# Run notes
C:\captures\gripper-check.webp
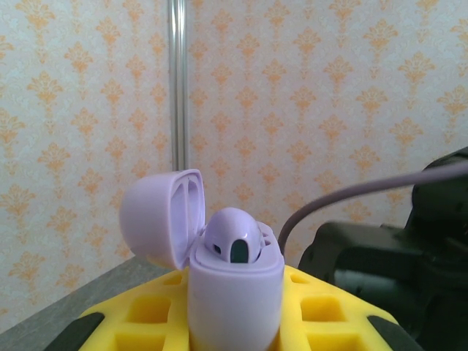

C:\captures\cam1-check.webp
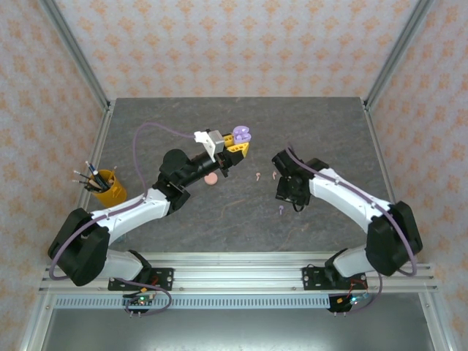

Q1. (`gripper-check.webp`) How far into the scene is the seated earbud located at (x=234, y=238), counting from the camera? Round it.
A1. About 6 centimeters

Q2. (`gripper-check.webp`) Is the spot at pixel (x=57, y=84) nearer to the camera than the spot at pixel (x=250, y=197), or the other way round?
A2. The spot at pixel (x=57, y=84)

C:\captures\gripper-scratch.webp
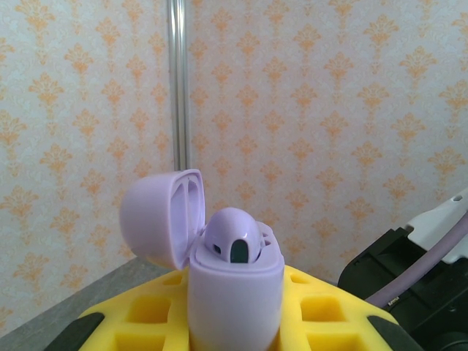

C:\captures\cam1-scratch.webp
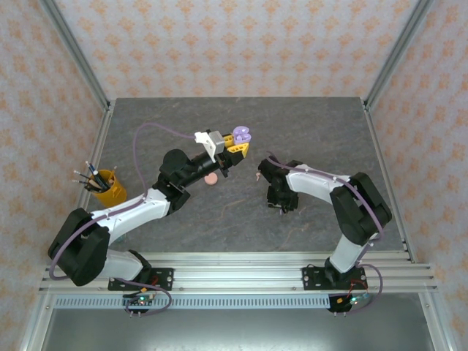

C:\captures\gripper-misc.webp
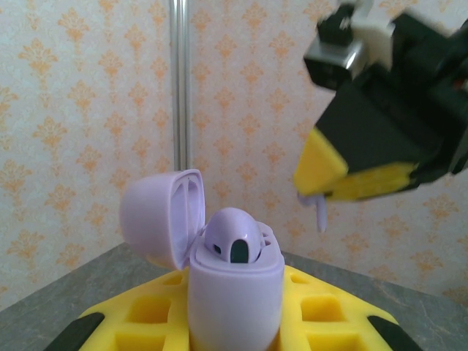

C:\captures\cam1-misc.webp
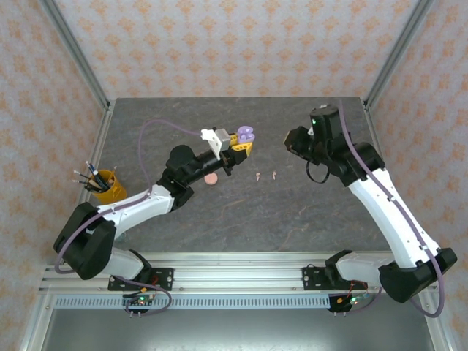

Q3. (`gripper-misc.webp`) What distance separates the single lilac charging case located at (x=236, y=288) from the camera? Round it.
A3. About 5 centimeters

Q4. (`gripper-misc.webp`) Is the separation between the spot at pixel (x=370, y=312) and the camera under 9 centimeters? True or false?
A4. True

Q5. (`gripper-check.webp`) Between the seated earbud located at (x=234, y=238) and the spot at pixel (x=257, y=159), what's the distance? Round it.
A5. About 68 centimeters

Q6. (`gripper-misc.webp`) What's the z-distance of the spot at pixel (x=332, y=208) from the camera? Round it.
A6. About 67 centimeters

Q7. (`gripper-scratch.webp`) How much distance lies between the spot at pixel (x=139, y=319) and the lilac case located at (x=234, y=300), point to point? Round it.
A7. About 3 centimeters

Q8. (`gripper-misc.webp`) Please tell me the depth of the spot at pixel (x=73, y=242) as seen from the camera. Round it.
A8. About 58 centimeters

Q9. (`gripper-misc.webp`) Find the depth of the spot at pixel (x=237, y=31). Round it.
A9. About 67 centimeters

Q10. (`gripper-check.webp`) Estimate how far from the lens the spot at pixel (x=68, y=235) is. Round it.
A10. About 58 centimeters

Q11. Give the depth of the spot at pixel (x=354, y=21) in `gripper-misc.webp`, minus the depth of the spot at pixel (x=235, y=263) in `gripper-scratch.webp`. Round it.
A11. 13 centimeters

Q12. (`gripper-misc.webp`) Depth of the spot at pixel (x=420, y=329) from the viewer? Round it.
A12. About 47 centimeters

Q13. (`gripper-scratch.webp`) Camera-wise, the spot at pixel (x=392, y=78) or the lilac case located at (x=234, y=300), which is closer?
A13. The lilac case located at (x=234, y=300)

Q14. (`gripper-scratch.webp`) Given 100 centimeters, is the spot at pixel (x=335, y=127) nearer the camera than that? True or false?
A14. True

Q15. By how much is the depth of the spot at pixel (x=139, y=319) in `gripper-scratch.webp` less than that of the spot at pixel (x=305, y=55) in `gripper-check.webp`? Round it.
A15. 56 centimeters

